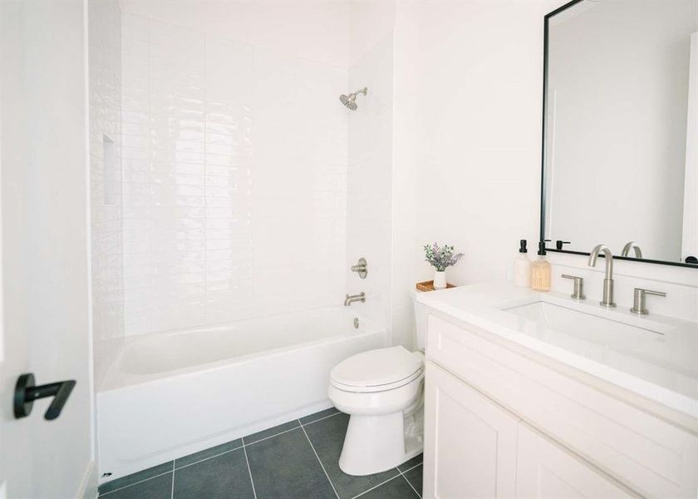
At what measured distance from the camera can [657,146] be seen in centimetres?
100

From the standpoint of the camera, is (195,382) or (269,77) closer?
(195,382)

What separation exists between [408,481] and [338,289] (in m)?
1.43

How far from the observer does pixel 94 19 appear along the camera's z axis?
1359mm

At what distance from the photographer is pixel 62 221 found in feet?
3.29

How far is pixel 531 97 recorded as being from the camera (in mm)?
1397

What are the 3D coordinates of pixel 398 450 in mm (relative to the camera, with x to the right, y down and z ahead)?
(240, 975, 1497)

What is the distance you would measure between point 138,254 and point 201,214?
0.44 metres

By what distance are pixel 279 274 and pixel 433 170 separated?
133 centimetres

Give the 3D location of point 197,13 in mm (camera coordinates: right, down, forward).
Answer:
(-981, -1524, 1993)

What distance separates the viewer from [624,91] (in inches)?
42.6

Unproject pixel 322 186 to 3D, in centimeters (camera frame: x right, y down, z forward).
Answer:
(-21, -50, 247)

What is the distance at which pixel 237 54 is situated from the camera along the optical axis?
212 cm

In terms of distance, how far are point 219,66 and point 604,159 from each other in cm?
223

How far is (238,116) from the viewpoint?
2.15 metres

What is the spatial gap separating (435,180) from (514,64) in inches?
27.7

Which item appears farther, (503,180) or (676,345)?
(503,180)

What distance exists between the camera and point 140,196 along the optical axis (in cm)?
191

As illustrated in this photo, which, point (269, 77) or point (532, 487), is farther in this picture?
point (269, 77)

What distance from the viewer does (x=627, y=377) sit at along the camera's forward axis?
62cm

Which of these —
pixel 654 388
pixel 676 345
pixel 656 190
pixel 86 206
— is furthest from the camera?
pixel 86 206

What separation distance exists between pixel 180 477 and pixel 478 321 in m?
1.53

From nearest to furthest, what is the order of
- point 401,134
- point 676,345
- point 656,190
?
1. point 676,345
2. point 656,190
3. point 401,134
